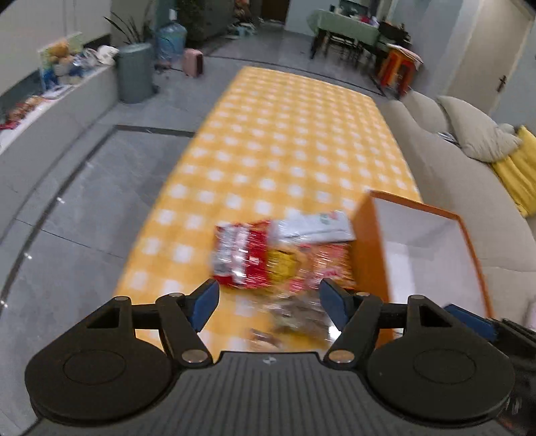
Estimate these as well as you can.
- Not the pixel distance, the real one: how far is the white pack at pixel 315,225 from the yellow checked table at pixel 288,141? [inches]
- Around 11 in
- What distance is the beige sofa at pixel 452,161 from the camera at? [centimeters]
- Around 78 cm
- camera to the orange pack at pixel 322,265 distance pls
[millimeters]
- Around 351 mm
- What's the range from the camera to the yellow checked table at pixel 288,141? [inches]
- Around 23 in
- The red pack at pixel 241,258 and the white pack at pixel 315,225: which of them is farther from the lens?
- The white pack
